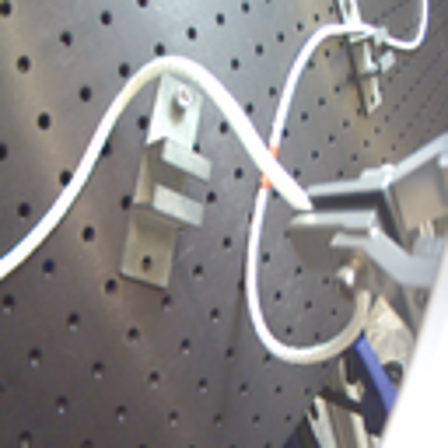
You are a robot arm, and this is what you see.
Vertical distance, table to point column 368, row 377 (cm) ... 2.2
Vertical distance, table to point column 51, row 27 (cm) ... 0.0
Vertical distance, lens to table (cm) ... 18.4
